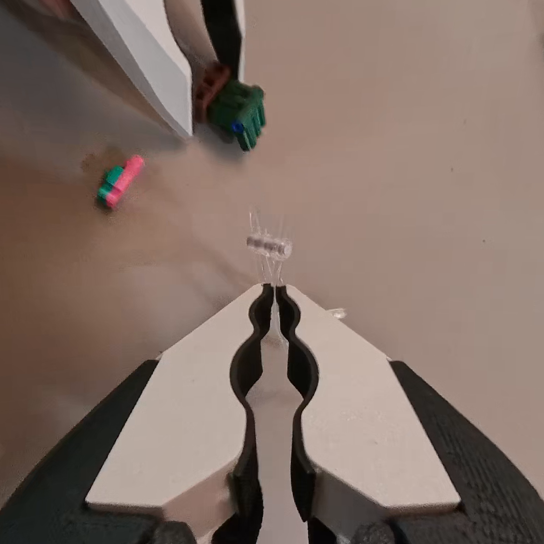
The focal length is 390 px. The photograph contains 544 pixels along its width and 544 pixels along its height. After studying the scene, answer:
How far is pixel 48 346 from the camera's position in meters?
0.14

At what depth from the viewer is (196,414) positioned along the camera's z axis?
7.8 cm

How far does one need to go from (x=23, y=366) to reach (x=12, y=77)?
0.338 ft

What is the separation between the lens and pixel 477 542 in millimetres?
54

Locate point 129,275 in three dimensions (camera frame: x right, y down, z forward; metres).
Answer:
(-0.055, 0.003, 0.152)

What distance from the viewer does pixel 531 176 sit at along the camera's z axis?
28.6 centimetres

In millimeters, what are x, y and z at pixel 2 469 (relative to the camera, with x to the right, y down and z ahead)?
(-88, 65, 120)

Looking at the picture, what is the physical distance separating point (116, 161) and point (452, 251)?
187mm

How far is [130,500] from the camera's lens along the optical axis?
6.1 centimetres

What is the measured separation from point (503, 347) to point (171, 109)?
0.750ft

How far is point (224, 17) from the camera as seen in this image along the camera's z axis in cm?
16.6

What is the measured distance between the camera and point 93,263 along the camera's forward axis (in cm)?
14.8

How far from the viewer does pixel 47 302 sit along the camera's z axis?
0.452 feet

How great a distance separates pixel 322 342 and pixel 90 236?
100 mm

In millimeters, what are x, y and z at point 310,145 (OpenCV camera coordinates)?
(19, -61, 204)

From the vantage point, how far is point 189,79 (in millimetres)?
150
